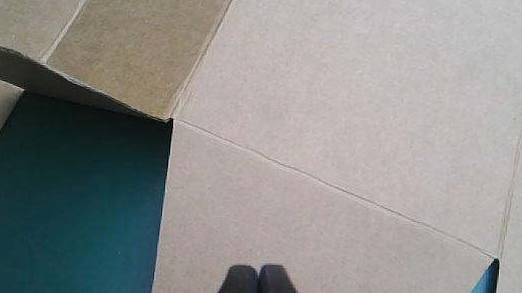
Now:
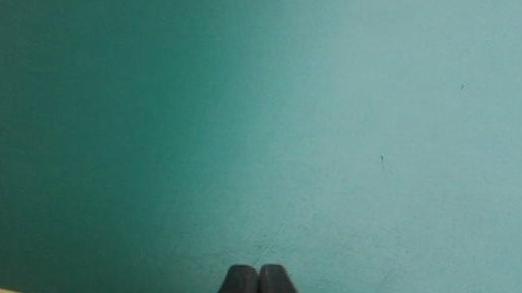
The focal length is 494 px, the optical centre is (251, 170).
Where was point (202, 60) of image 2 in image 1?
out of view
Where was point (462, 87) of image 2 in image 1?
out of view
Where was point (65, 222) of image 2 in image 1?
out of view
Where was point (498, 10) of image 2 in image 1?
out of view
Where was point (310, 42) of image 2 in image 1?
out of view
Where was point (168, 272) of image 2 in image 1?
out of view
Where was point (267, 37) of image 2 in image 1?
out of view
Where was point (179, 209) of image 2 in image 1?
out of view
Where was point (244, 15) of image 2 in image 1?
out of view
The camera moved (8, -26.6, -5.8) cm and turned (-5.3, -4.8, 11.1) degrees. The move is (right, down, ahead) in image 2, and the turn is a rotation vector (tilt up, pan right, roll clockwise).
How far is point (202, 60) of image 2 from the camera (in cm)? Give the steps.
Match in image 1: out of view, so can't triangulate
Depth by eye ≈ 43.1 cm
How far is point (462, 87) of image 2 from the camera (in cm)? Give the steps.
Match in image 1: out of view, so can't triangulate
Depth by eye ≈ 39.9 cm
